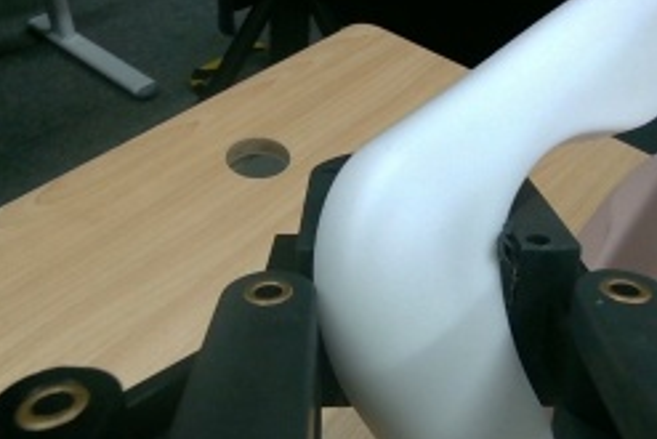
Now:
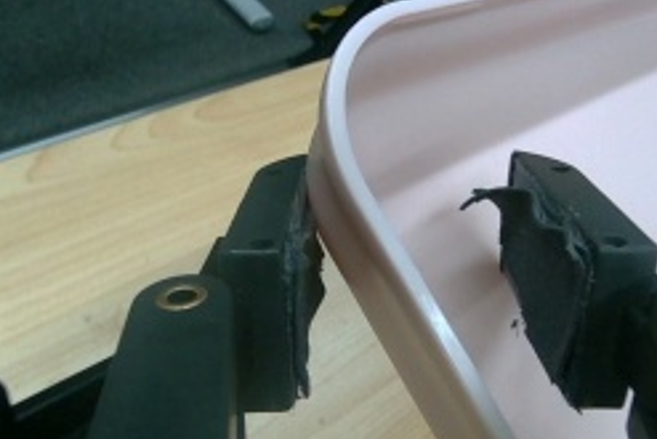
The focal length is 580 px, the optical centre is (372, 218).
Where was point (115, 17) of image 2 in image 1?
[1, 114]
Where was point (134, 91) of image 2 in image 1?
[32, 181]
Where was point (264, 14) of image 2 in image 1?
[147, 81]
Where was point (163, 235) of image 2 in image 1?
[17, 299]
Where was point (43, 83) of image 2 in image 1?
out of view
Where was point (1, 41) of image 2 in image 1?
out of view
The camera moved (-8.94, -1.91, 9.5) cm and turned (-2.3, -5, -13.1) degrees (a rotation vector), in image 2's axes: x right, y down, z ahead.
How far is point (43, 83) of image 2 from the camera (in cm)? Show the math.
In image 1: out of view, so can't triangulate
Depth ≈ 123.6 cm
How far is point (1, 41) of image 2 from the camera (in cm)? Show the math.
In image 1: out of view, so can't triangulate
Depth ≈ 128.7 cm
